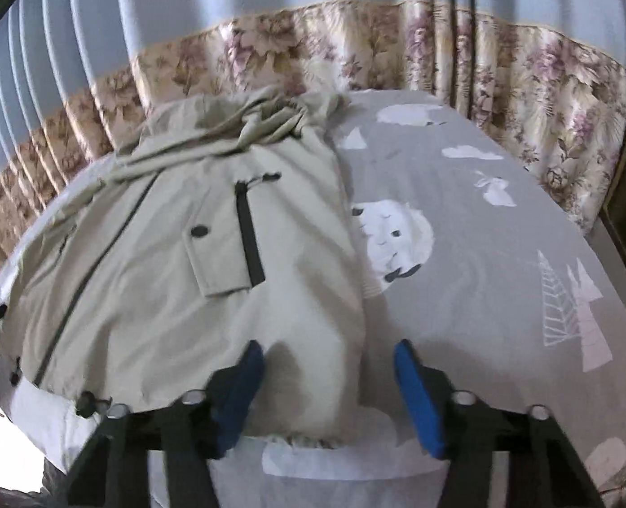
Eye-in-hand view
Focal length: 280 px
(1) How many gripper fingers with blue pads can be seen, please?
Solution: There are two gripper fingers with blue pads.
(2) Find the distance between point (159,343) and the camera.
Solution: 5.4 inches
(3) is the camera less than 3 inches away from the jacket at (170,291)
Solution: no
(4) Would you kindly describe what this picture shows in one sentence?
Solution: A khaki jacket with dark zippers lies on a grey printed sheet in front of a curtain, with two black and blue gripper fingers at the bottom of the view.
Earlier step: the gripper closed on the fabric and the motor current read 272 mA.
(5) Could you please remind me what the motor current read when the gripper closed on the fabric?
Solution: 272 mA
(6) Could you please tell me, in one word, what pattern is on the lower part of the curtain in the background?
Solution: Floral
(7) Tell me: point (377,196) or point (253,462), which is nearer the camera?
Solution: point (253,462)
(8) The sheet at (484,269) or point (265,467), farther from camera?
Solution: the sheet at (484,269)
